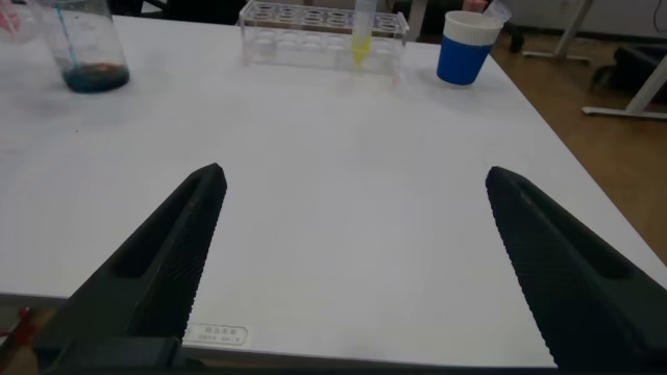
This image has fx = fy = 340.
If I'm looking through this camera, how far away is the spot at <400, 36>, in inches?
Looks like 21.1 inches.
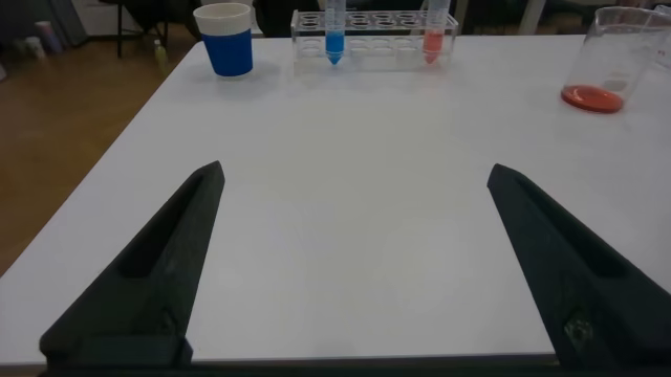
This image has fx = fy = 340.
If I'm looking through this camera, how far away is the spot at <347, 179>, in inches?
Looks like 13.1 inches.
